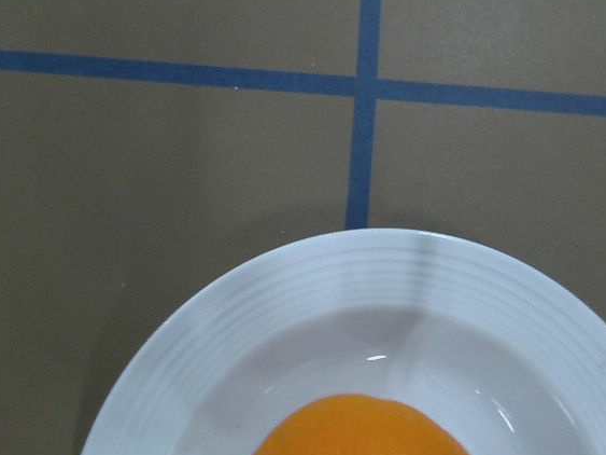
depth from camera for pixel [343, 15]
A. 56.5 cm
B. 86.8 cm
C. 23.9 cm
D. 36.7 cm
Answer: C.
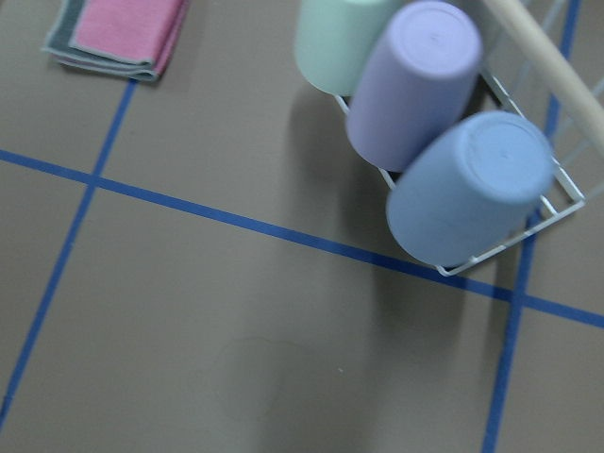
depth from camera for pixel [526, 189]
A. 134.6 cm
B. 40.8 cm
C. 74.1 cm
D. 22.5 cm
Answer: D.
